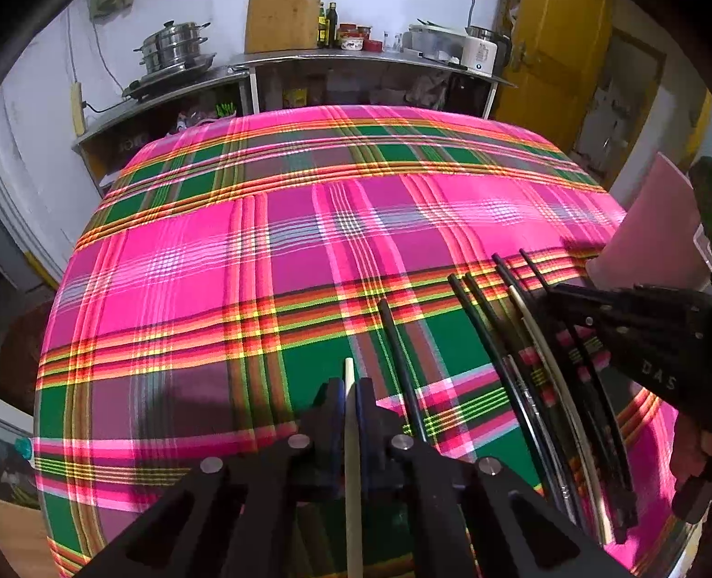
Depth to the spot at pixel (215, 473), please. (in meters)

It's about 0.057 meters away.

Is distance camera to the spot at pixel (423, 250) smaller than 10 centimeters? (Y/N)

N

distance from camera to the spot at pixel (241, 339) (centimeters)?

13.6 centimeters or so.

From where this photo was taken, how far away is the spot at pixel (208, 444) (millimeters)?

The depth is 103 millimeters.

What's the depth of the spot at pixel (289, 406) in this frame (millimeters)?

The depth is 119 millimeters.

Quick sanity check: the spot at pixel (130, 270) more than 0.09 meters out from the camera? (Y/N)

Y

